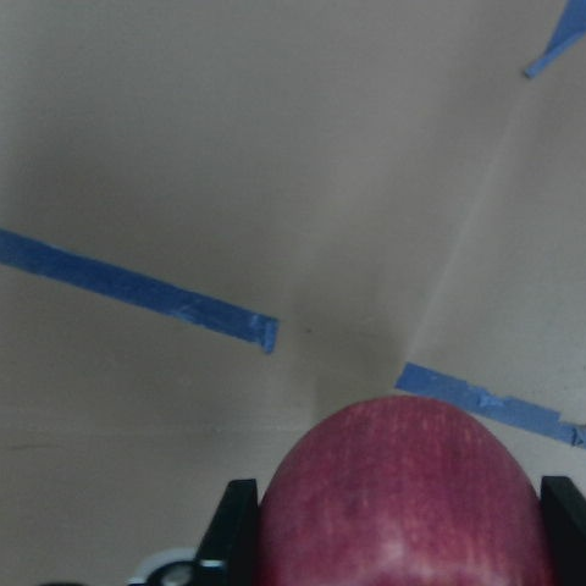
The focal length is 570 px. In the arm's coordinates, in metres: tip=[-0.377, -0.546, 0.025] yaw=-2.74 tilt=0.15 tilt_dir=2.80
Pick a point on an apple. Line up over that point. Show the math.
Apple: pixel (399, 493)
Going straight down, the gripper lands at: (396, 498)
Gap right in the image ≈ -0.005 m
Gap up in the image ≈ 0.021 m
Image right, in the arm's axes = (cos(yaw), sin(yaw)) = (cos(-2.74), sin(-2.74)) = (-0.920, -0.391)
Image up, in the arm's axes = (-sin(yaw), cos(yaw)) = (0.391, -0.920)
Move = gap right × image right + gap up × image up = -0.005 × (-0.920, -0.391) + 0.021 × (0.391, -0.920) = (0.013, -0.017) m
Goal = tip + move = (-0.377, -0.546) + (0.013, -0.017) = (-0.364, -0.563) m
Length of the move = √(0.013² + (-0.017)²) = 0.021 m
Lined up already (within 0.02 m)? 0.021 ≥ 0.02, so no
